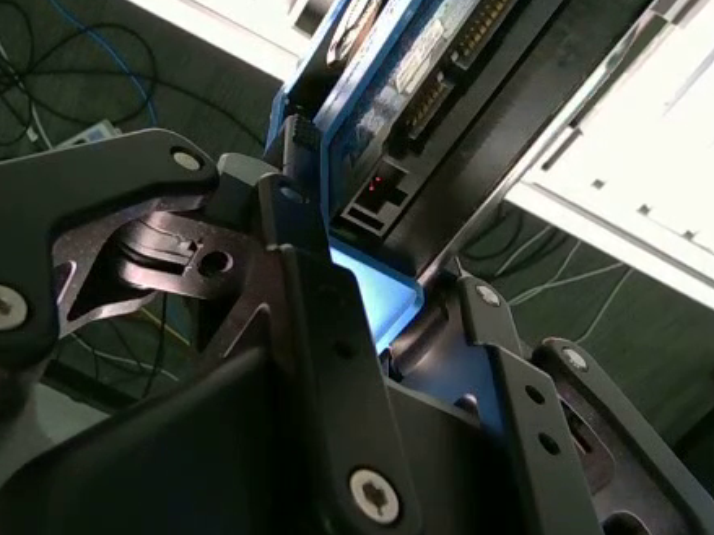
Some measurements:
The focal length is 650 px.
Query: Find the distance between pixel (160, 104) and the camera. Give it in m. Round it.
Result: 1.3 m
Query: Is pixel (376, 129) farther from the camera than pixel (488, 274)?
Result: No
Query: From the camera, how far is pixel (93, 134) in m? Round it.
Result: 1.3 m
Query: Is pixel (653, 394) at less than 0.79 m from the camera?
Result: No
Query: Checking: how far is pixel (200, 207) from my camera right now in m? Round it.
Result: 0.1 m
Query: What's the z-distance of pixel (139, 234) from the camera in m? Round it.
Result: 0.1 m
